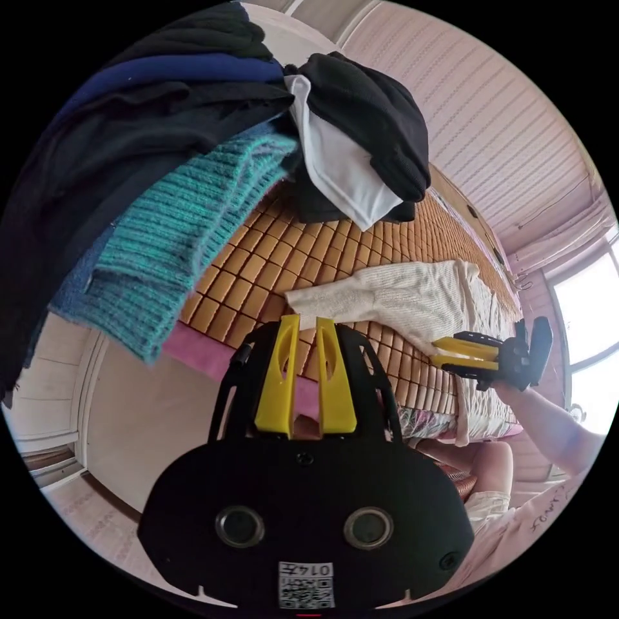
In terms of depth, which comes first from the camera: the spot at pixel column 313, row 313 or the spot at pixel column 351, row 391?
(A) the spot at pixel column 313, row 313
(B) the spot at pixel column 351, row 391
B
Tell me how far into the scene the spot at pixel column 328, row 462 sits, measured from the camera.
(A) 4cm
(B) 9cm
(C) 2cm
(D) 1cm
A
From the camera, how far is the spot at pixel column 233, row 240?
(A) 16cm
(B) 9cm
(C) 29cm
C
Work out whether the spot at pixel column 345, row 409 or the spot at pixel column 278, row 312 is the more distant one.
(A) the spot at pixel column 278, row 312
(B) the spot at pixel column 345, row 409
A
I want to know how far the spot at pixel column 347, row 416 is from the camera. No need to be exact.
6cm.
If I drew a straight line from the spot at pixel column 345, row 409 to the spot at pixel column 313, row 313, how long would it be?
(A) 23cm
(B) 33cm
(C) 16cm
A
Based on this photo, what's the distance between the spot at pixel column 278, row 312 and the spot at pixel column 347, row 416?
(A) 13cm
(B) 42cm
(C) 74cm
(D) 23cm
D
